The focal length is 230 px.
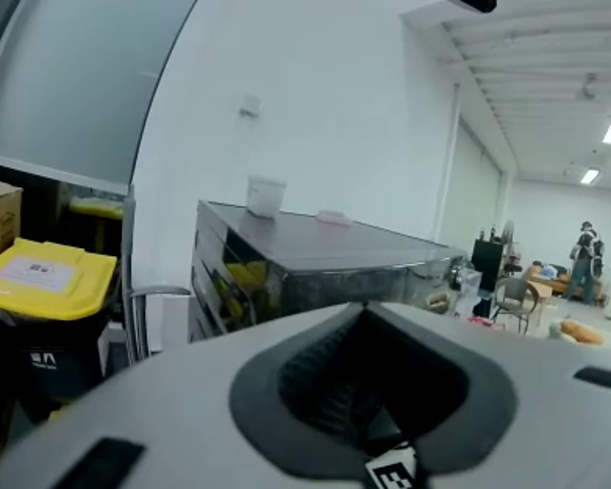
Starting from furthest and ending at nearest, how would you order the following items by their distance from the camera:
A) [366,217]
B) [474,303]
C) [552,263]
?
[552,263] → [474,303] → [366,217]

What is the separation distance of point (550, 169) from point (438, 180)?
13.990 feet

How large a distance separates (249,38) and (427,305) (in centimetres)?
111.9

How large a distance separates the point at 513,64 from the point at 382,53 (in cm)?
153.2

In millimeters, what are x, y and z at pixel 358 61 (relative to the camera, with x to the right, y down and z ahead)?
(259, -1023, 1043)

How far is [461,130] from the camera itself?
2279 mm

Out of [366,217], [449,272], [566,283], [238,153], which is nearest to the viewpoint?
[449,272]

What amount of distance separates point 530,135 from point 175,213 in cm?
442.8

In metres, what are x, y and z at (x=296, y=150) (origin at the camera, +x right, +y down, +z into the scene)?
(-0.055, -0.432, 1.048)

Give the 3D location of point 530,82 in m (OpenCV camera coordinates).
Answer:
(2.244, -1.577, 1.303)

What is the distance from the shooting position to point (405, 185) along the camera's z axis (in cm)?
160.2

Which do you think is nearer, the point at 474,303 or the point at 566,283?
the point at 474,303

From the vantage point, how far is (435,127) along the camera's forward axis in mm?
1657

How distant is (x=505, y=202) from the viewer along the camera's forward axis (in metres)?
3.982

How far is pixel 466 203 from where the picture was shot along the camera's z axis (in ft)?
9.414

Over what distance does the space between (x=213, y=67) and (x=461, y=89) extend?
2.447m

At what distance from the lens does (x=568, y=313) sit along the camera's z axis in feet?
7.783

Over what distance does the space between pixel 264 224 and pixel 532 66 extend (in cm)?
268.7

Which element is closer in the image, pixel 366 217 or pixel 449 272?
pixel 449 272

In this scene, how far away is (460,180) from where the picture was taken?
100.62 inches

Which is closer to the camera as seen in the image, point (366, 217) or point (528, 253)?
point (366, 217)

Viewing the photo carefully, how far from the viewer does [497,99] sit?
6.060 feet

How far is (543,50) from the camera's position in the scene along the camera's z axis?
868 mm
